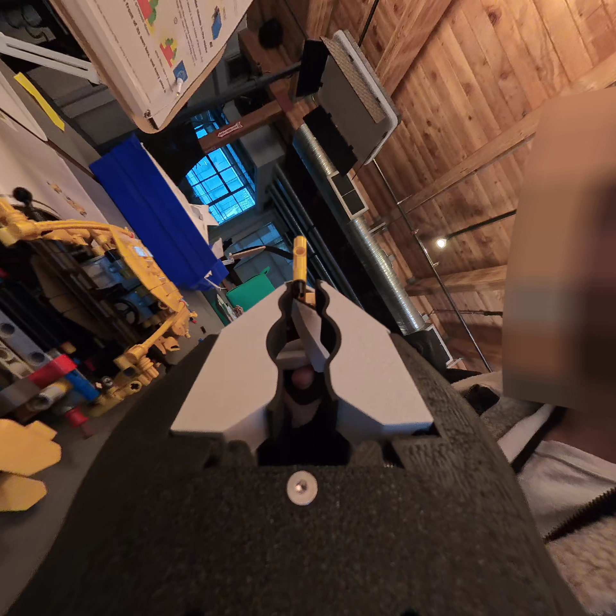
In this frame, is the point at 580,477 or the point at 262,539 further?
the point at 580,477

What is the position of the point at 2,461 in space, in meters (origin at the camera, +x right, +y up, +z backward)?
(-0.090, -0.045, -0.076)

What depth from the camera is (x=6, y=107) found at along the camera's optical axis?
29.6 cm

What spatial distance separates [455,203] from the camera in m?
3.144

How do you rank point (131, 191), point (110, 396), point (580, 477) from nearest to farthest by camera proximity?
point (110, 396) → point (580, 477) → point (131, 191)

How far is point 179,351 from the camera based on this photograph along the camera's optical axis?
338 millimetres

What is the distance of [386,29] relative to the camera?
106.19 inches

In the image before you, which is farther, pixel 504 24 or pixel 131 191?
pixel 504 24

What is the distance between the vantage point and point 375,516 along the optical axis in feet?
0.151

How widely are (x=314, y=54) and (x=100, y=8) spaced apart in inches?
24.34

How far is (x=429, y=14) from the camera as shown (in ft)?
6.907

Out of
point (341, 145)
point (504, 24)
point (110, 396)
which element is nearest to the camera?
point (110, 396)

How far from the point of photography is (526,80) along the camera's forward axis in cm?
200.1

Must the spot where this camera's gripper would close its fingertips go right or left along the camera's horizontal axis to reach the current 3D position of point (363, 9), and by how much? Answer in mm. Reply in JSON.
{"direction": "right", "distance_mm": 593}

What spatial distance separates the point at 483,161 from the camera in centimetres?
222.4

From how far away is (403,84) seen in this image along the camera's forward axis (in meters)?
2.879

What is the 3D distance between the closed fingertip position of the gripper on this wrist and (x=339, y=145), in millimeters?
894

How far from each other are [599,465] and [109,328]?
1.188ft

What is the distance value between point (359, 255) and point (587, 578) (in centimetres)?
418.5

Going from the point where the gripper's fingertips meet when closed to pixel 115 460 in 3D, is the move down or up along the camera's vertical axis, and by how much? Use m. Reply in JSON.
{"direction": "down", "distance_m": 0.048}

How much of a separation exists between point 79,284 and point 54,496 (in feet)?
0.332

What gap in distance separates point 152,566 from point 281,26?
5.686 m

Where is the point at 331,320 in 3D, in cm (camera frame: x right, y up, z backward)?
(1.0, -0.5, -10.4)

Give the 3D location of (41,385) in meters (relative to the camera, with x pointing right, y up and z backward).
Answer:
(-0.115, -0.033, -0.111)

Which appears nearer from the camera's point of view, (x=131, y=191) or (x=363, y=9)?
(x=131, y=191)

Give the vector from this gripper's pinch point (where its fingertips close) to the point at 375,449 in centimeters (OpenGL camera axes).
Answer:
(1.5, -4.7, 9.4)

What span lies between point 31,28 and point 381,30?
10.092 feet
